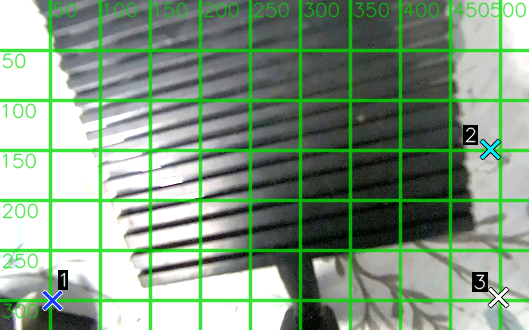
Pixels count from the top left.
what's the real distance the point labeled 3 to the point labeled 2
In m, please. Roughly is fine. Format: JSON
{"value_m": 0.04}

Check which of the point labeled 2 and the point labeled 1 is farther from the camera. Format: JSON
{"value": "point labeled 1"}

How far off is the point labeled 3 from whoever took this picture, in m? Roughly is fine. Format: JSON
{"value_m": 0.09}

